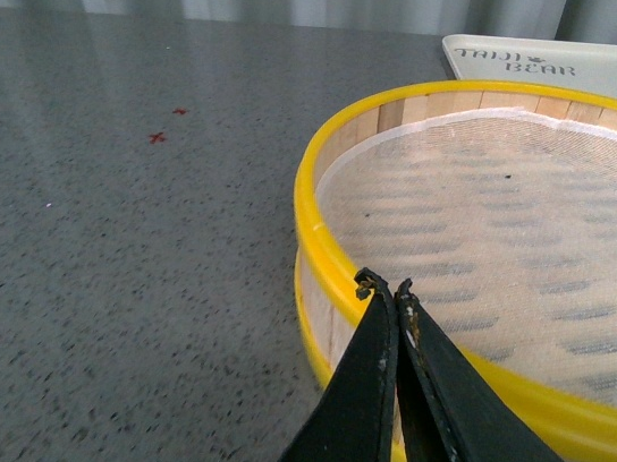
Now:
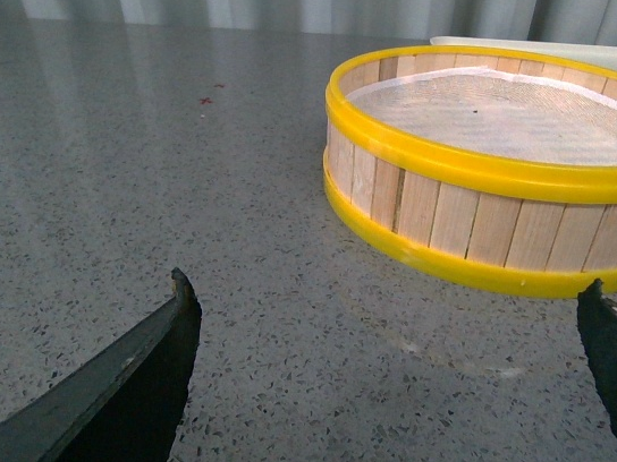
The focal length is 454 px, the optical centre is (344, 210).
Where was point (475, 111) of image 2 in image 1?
[508, 176]
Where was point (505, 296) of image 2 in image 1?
out of view
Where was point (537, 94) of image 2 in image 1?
[589, 148]
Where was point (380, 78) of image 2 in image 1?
[379, 129]
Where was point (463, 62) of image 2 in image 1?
[491, 102]
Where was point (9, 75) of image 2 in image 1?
out of view
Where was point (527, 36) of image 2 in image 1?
[557, 29]
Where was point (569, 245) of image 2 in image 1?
out of view
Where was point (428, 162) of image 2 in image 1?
hidden
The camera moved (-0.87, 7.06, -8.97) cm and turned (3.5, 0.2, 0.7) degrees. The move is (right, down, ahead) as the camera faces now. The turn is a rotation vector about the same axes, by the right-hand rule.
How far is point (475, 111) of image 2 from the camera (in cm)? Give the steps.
Same point in image 1: (508, 176)
Lens distortion: small
With the camera's turn undone = (508, 176) rotated by (-3.5, -0.2, -0.7) degrees = (505, 202)
Disparity in y = 202 - 111 = 91 px
Pixels from centre = 202 - 210 = -8 px
Depth = (focal length * move down - pixels from centre * move ahead) / disparity = (454 * 7.06 - (-8) * (-8.97)) / 91 = (3205.24 - 71.76) / 91 = 3133.48 / 91 = 34.4 cm
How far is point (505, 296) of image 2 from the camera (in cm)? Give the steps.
Same point in image 1: out of view, so can't triangulate
Depth by eye ~ 21.3 cm
